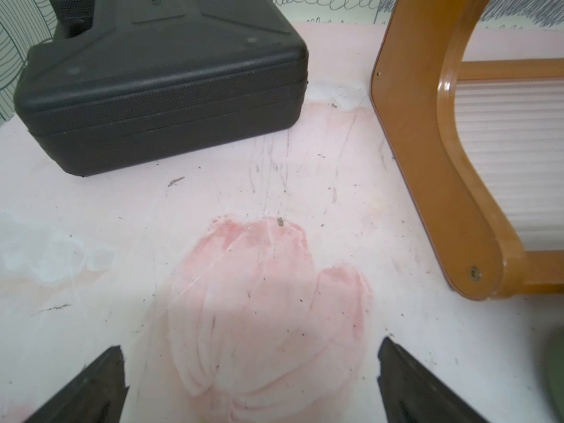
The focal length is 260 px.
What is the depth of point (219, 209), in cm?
18.2
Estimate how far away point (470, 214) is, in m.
0.13
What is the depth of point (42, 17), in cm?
31.6
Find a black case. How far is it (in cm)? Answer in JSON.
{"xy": [168, 70], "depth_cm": 16.2}
